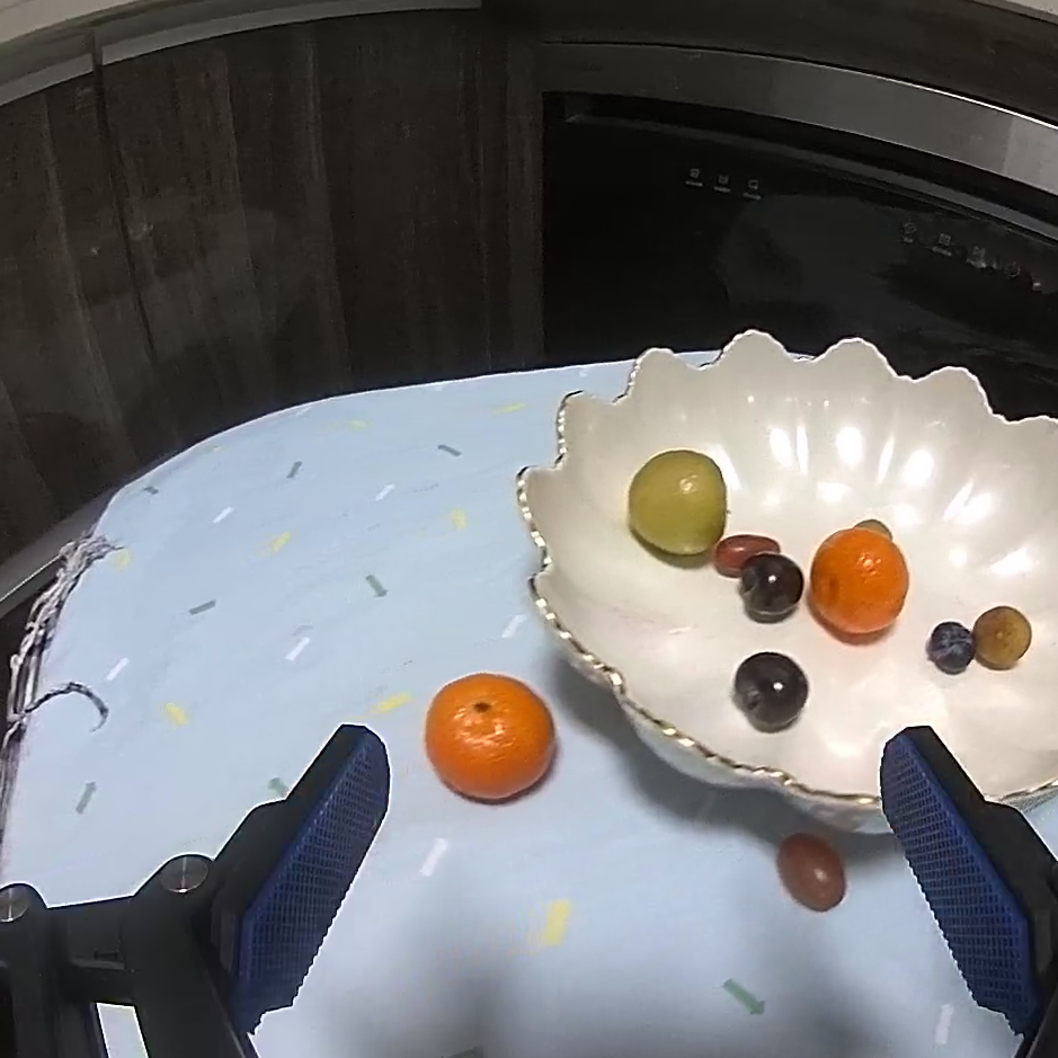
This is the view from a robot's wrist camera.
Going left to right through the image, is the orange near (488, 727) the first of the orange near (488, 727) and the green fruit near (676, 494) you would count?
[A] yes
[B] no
A
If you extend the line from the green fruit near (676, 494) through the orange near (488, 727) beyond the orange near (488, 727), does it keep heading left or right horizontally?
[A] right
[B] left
B
